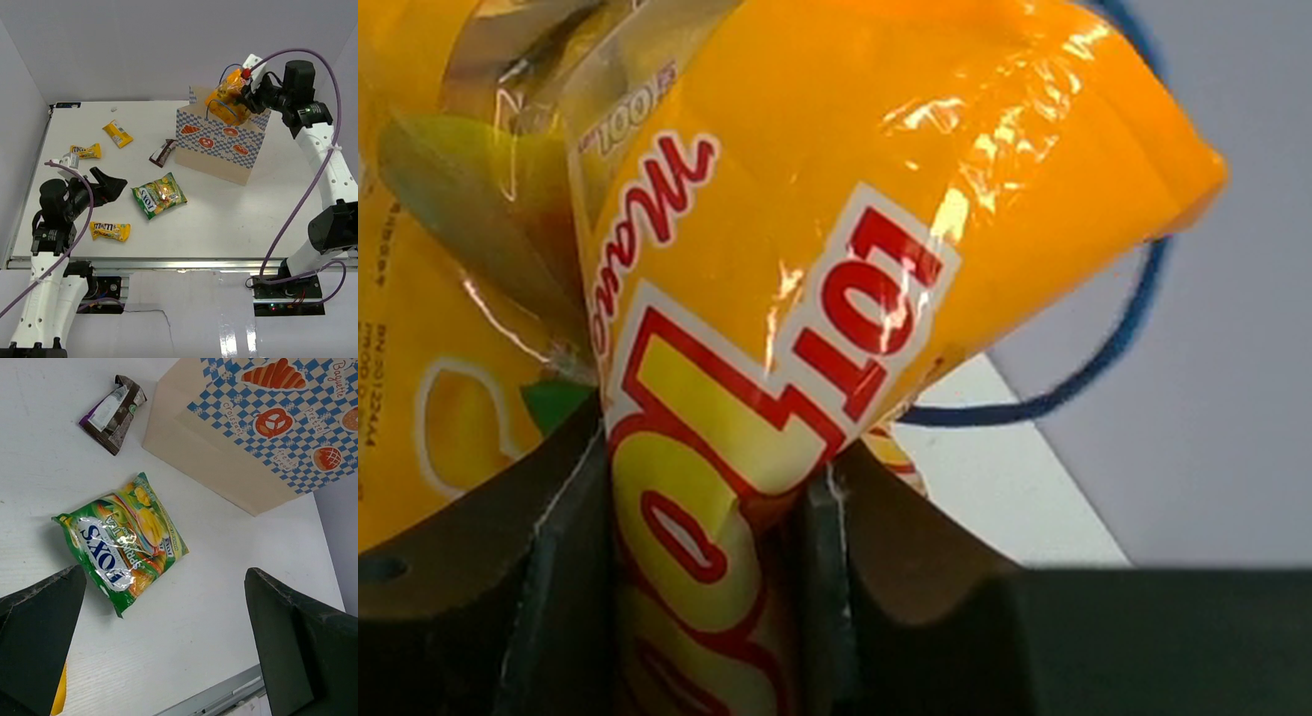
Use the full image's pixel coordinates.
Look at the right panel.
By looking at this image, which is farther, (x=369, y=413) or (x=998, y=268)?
(x=369, y=413)

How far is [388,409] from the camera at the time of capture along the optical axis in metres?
0.160

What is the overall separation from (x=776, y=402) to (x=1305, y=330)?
1.410 ft

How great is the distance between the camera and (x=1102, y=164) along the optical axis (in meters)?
0.111

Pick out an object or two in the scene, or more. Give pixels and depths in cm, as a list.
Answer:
- pouch (783,299): 10.1 cm

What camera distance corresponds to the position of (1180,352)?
0.525 meters

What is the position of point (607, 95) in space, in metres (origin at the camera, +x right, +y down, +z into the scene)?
(-0.029, -0.033, 0.119)

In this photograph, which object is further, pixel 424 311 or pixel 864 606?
pixel 424 311

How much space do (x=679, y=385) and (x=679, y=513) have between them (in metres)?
0.014

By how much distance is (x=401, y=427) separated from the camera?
159mm

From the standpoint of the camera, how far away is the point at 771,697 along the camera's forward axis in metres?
0.107

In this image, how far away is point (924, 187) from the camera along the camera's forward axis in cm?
10.2

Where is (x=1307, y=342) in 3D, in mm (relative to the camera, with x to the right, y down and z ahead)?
(220, -8, 470)

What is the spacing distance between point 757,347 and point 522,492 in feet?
0.090

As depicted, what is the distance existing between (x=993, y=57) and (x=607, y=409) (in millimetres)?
58

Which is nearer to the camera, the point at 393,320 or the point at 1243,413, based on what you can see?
the point at 393,320

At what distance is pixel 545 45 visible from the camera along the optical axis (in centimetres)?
13.7

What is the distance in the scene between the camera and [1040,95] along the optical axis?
106 mm
